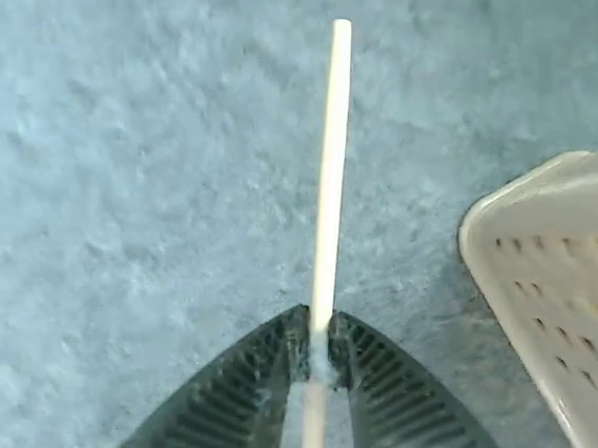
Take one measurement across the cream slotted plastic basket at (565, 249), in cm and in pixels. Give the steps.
Real size ≈ 11.4 cm
Edges: (566, 154), (566, 432)
Apparent size = 432 − 154 = 278 px
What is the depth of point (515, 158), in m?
0.20
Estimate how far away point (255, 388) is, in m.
0.10
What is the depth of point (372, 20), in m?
0.20
